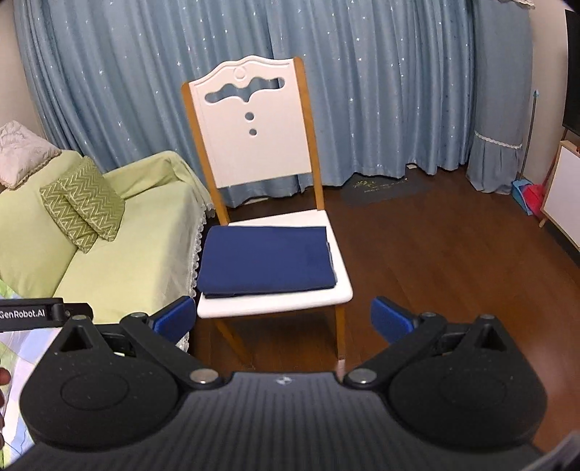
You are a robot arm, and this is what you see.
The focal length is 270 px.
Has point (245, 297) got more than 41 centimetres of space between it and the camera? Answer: yes
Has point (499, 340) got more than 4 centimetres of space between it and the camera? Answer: yes
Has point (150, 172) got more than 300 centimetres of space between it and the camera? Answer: no
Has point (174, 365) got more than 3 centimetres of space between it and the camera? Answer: yes
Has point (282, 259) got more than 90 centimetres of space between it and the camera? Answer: no
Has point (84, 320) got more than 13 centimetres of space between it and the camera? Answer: no
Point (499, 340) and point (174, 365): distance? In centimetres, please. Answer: ~10.1 centimetres
